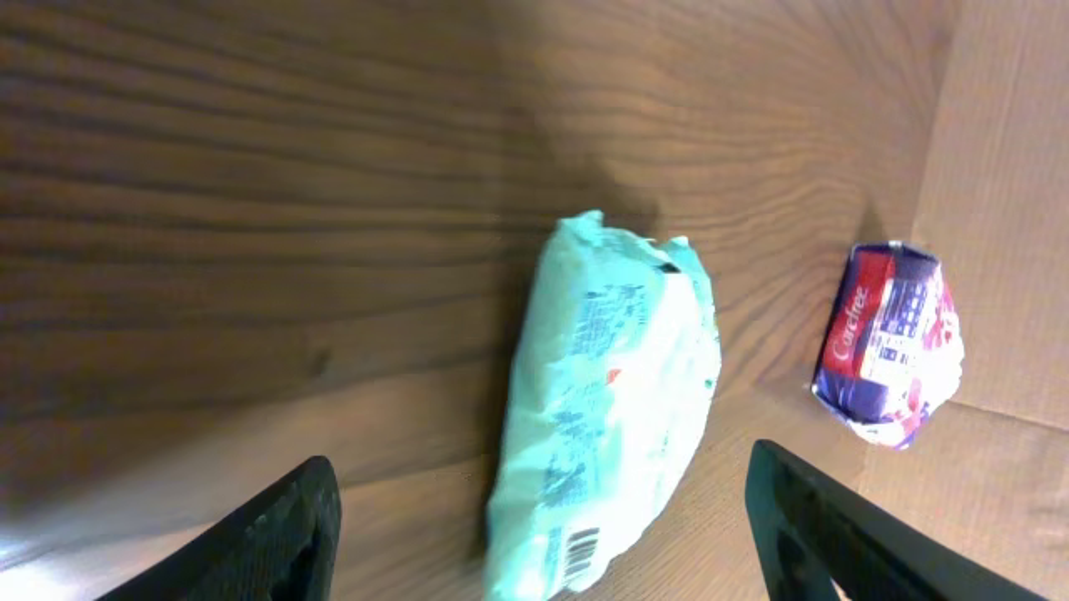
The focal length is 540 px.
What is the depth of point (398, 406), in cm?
13.8
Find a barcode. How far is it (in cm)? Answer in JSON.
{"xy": [585, 540], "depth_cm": 14.4}
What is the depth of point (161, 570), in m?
0.06
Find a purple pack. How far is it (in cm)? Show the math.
Position in the image: (892, 353)
Edges: (869, 442), (922, 252)
Size in the image = sqrt((922 - 869)^2 + (442 - 252)^2) = 197 px
Actual size ≈ 13.8 cm
Distance from the camera = focal length * actual size / size in the image = 540 * 13.8 / 197 = 37.8 cm
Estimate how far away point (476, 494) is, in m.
0.16
